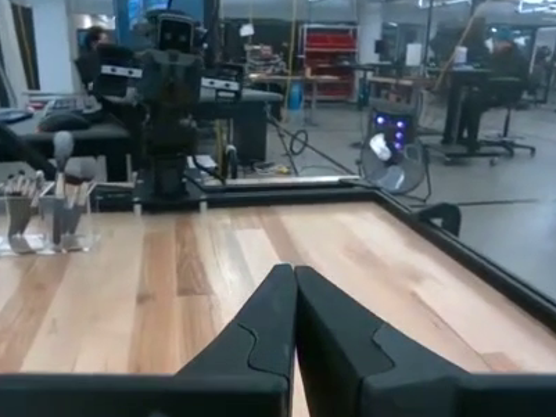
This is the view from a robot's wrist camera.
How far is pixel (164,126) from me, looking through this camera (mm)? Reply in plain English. Measured from the camera, pixel (164,126) is 686 mm away.
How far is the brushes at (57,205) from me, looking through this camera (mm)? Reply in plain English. Measured from the camera, the brushes at (57,205) is 546 mm away.
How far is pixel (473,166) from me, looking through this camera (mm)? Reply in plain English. Measured from the camera, pixel (473,166) is 4552 mm away.
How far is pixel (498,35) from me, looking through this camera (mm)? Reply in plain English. Measured from the camera, pixel (498,35) is 4770 mm away.
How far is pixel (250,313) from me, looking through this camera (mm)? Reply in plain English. Measured from the camera, pixel (250,313) is 79 mm away.
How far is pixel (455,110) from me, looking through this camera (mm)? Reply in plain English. Measured from the camera, pixel (455,110) is 4634 mm away.
